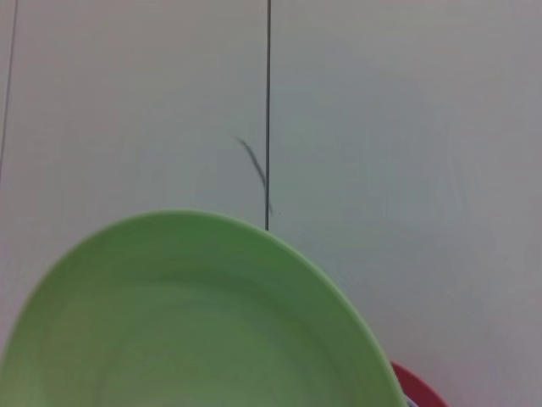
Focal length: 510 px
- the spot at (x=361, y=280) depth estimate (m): 0.46
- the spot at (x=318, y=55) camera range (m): 0.50
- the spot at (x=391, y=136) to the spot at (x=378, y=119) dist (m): 0.02
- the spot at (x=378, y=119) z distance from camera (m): 0.47
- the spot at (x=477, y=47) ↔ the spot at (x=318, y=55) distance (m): 0.14
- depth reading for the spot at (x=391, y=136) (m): 0.47
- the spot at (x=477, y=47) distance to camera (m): 0.45
